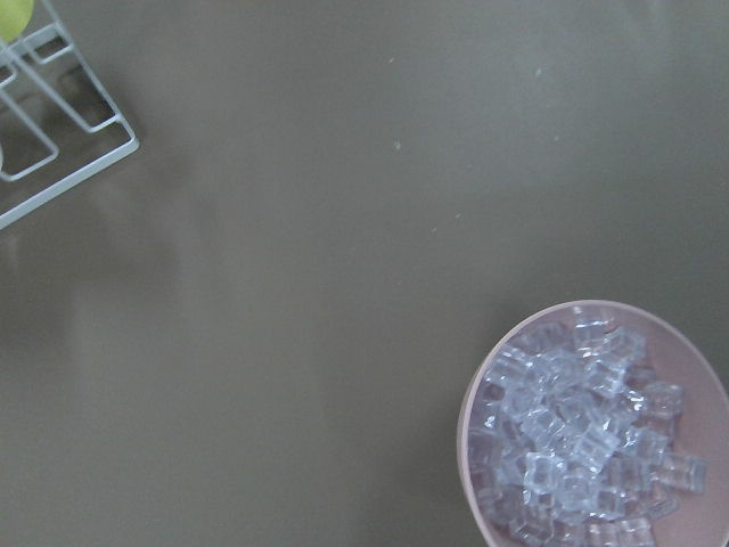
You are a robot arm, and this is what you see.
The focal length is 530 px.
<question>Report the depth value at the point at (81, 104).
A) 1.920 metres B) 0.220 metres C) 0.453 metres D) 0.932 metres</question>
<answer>C</answer>
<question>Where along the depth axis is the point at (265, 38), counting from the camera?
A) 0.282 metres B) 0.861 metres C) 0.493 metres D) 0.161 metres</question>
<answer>C</answer>
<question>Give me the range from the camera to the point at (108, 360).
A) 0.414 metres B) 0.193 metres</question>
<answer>A</answer>
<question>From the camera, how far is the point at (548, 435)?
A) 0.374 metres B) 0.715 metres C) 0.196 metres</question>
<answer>A</answer>
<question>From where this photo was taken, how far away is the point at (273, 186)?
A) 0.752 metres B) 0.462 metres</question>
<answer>B</answer>
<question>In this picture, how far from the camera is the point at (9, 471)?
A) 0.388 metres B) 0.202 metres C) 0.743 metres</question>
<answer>A</answer>
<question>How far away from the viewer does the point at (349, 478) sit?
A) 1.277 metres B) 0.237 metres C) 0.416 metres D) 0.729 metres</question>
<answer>C</answer>
